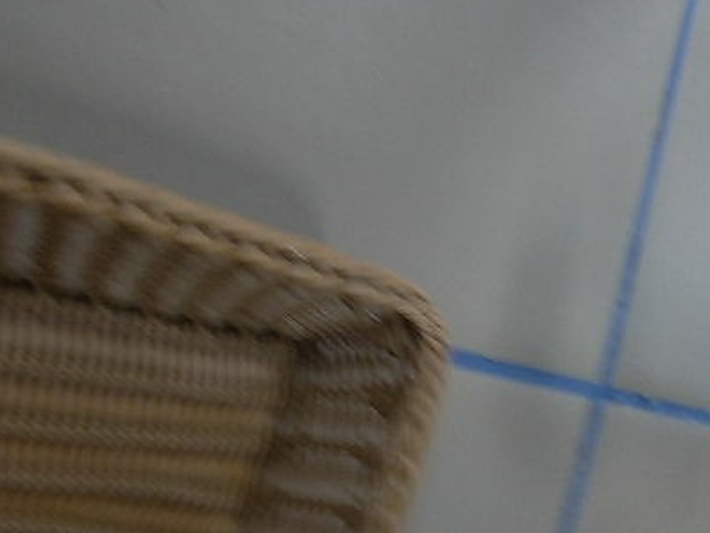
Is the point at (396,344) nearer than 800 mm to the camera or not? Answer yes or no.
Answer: yes
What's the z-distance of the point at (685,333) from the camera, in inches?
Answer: 20.9 in
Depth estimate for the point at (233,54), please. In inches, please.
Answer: 13.7 in
